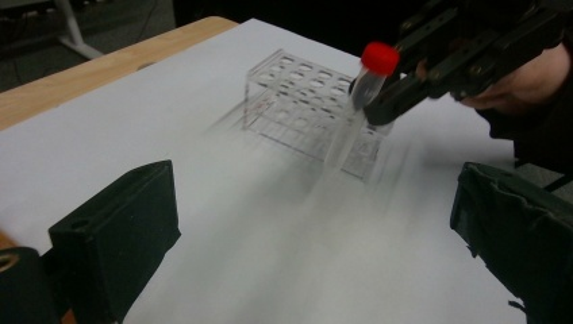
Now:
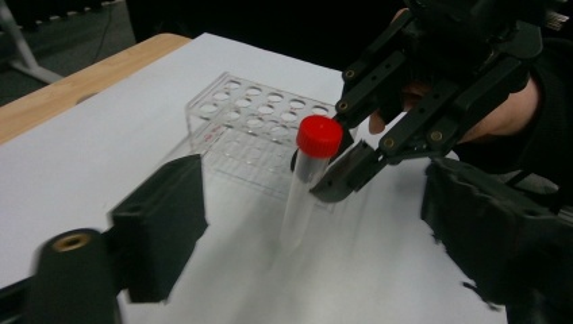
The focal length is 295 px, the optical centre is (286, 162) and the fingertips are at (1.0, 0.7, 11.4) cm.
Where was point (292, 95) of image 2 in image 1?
[340, 74]
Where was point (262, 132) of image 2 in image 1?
[313, 101]
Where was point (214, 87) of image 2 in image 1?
[270, 60]
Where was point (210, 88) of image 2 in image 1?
[267, 61]
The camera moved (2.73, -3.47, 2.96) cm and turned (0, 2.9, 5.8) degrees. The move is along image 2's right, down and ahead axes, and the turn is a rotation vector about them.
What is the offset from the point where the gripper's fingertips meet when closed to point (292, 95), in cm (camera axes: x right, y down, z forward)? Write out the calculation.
Same point in image 1: (340, 74)
Lens distortion: small
Without the rotation = (340, 74) rotated by (0, -2.9, -5.8) degrees = (316, 70)
Parallax in y = 70 - 95 = -25 px
Pixels from centre = 70 - 162 = -92 px
Depth = (focal length * move down - pixels from centre * move ahead) / parallax = (295 * (-3.47) - (-92) * 2.96) / (-25) = (-1023.65 - (-272.32)) / (-25) = -751.33 / (-25) = 30.1 cm
Right of the camera = (x - centre x) * depth / focal length = (292 - 286) * 30.1 / 295 = 0.6 cm
Down from the camera = (y - centre y) * depth / focal length = (95 - 162) * 30.1 / 295 = -6.8 cm
From the fingertips = (right, down, depth) - fingertips = (0.6, -6.8, 30.1) - (1.0, 0.7, 11.4) = (-0.4, -7.5, 18.7) cm
If I closed now, would that point be between the fingertips? no
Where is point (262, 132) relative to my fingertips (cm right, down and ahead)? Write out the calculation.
Same point in image 1: (313, 101)
Lens distortion: small
Without the rotation = (313, 101) rotated by (0, -2.9, -5.8) degrees = (292, 100)
Parallax in y = 100 - 132 = -32 px
Pixels from centre = 100 - 162 = -62 px
Depth = (focal length * move down - pixels from centre * move ahead) / parallax = (295 * (-3.47) - (-62) * 2.96) / (-32) = (-1023.65 - (-183.52)) / (-32) = -840.13 / (-32) = 26.3 cm
Right of the camera = (x - centre x) * depth / focal length = (262 - 286) * 26.3 / 295 = -2.1 cm
Down from the camera = (y - centre y) * depth / focal length = (132 - 162) * 26.3 / 295 = -2.7 cm
From the fingertips = (right, down, depth) - fingertips = (-2.1, -2.7, 26.3) - (1.0, 0.7, 11.4) = (-3.1, -3.4, 14.9) cm
If I closed now, would that point be between the fingertips? no
